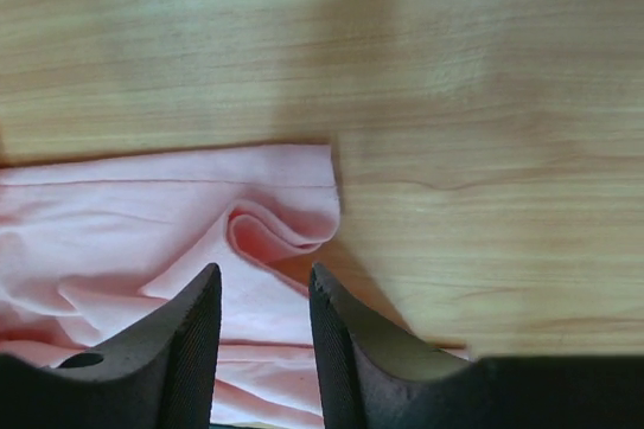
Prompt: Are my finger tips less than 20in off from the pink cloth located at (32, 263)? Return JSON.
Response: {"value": true}

